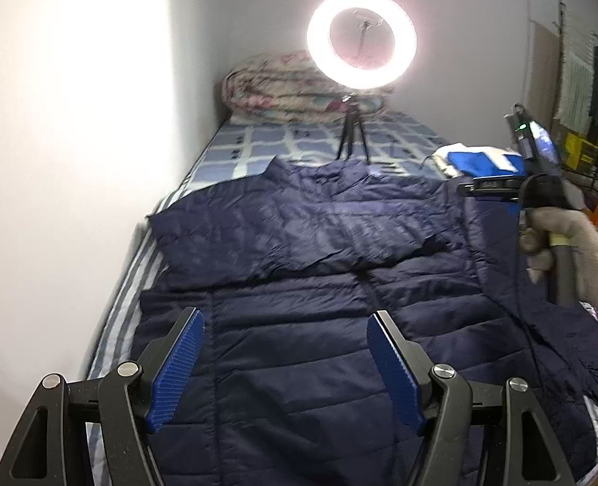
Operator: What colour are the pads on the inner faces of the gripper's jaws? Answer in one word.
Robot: Blue
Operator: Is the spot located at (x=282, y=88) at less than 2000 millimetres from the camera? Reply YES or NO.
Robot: YES
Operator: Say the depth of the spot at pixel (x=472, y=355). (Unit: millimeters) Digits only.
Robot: 251
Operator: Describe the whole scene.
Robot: A dark, quilted garment is spread out on a bed against a pale wall, with the two jaws of a gripper in the foreground. Behind it are a lit ring light on a tripod and a bundle of floral bedding. On the right, a gloved hand holds another handheld device with a cable hanging from it.
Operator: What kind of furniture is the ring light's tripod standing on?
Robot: A bed with a patterned sheet
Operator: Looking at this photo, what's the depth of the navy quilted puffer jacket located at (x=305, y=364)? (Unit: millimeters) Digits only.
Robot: 257
